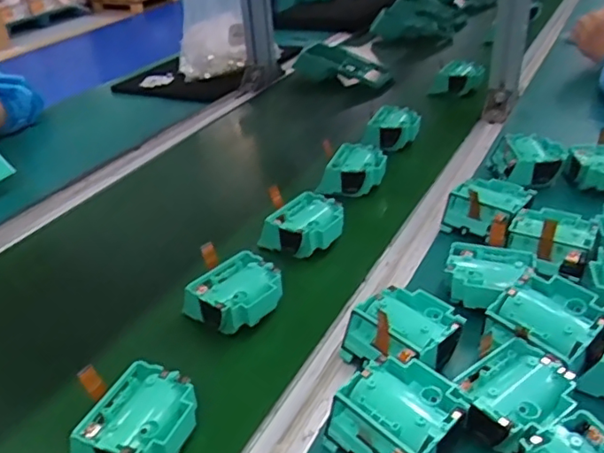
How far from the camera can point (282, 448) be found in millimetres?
414

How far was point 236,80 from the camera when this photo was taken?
111.3 centimetres

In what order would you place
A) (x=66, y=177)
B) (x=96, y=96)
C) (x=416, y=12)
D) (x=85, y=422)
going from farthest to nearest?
(x=416, y=12)
(x=96, y=96)
(x=66, y=177)
(x=85, y=422)

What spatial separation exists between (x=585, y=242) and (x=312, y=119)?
633 millimetres

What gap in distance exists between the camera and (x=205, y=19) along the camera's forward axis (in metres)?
1.108

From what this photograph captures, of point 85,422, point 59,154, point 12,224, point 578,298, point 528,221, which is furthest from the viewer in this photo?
point 59,154

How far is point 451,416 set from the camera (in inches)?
14.67

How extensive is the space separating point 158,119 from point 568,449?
830 millimetres

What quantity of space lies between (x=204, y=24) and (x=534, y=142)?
2.258ft

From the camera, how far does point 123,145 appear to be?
92.7cm

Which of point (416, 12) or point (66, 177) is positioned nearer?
point (66, 177)

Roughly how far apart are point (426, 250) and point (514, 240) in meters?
0.093

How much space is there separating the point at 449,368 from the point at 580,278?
0.154 meters

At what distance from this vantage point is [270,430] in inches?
16.77

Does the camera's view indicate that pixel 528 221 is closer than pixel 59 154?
Yes

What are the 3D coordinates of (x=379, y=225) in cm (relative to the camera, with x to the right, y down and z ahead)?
(9.8, -0.2, 72.8)

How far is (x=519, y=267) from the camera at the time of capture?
49.9 cm

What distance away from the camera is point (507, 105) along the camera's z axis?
856 millimetres

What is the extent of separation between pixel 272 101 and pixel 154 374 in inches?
30.55

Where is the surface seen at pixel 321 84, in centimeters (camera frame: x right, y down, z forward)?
(3.8, -27.0, 109.0)

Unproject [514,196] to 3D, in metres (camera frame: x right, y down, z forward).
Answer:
(0.222, -0.031, 0.599)

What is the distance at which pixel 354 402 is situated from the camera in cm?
38.9

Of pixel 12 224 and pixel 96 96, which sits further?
pixel 96 96
